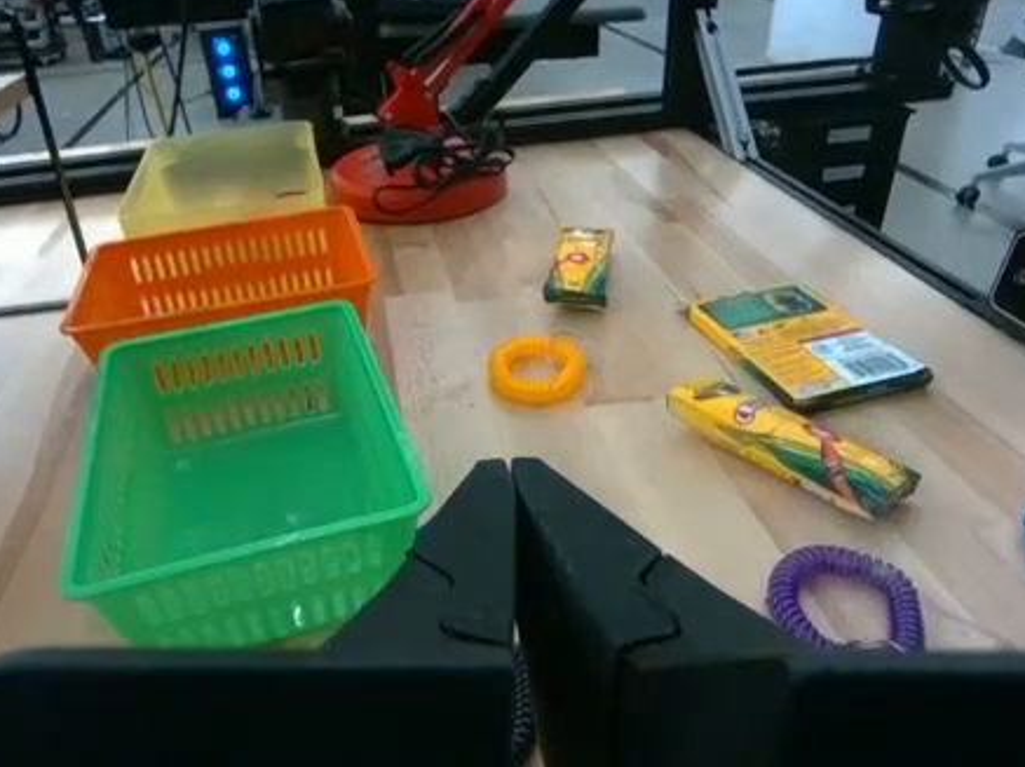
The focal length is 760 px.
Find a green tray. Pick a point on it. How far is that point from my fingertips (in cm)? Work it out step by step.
Where the fingertips would meet: at (513, 487), depth ≈ 11.0 cm
Green tray: at (252, 486), depth ≈ 33.5 cm
Forward = object depth - fingertip depth = 33.5 - 11.0 = 22.5 cm
Right of the fingertips ≈ -9.4 cm
Down from the fingertips ≈ 3.9 cm
Distance = √(forward² + right² + down²) = √(22.5² + (-9.4)² + 3.9²) = 24.7 cm
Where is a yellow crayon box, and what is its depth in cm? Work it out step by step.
Position in the image: (829, 465)
Edge pixels: (671, 392), (900, 499)
Size in the image = √((900 - 671)² + (499 - 392)²) = 253 px
Physical size ≈ 9.7 cm
Depth = focal length · physical size / size in the image = 760 · 9.7 / 253 = 29.1 cm
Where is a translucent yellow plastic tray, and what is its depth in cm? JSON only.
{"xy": [240, 172], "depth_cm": 62.8}
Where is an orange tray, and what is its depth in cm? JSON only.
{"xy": [188, 277], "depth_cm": 45.3}
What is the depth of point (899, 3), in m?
0.726
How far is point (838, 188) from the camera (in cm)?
78.6
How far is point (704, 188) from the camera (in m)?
0.599
